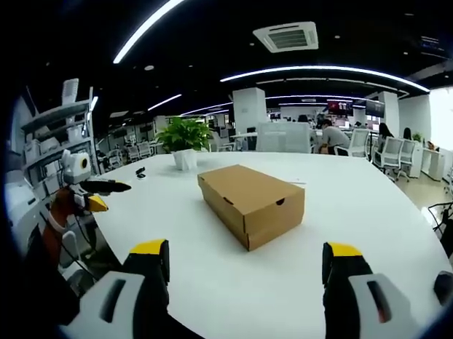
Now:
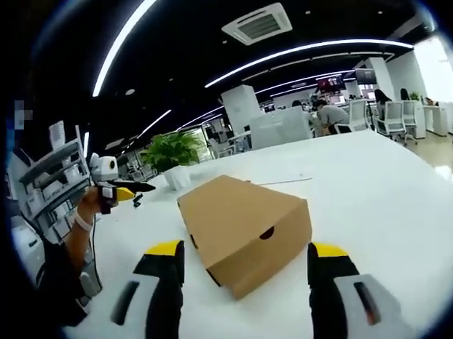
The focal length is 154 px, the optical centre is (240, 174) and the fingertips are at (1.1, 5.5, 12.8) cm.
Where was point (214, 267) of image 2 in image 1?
[248, 215]
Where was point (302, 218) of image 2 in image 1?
[300, 201]
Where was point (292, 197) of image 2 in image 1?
[295, 186]
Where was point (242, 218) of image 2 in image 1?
[261, 192]
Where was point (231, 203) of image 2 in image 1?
[251, 183]
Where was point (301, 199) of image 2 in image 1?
[301, 188]
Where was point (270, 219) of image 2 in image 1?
[281, 194]
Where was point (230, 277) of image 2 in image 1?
[254, 226]
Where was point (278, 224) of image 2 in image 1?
[287, 198]
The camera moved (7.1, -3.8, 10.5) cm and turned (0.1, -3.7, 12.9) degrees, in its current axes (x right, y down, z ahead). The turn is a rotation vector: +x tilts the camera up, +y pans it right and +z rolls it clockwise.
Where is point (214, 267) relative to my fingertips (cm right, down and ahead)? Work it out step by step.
In image 1: (248, 215)
Lens distortion: too large to triangulate
Depth ≈ 14.0 cm
Right of the camera ≈ -2.7 cm
Down from the camera ≈ 9.8 cm
Offset = (right, down, depth) − fingertips = (-2.7, 9.8, 14.0) − (1.1, 5.5, 12.8) = (-3.8, 4.3, 1.2) cm
Is that point where the fingertips would close? no
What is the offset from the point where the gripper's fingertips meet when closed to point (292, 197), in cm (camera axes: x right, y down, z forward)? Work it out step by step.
In image 1: (295, 186)
Lens distortion: too large to triangulate
Depth ≈ 21.6 cm
Right of the camera ≈ 7.7 cm
Down from the camera ≈ 3.4 cm
Offset = (right, down, depth) − fingertips = (7.7, 3.4, 21.6) − (1.1, 5.5, 12.8) = (6.6, -2.1, 8.8) cm
Is that point where the fingertips would close? no
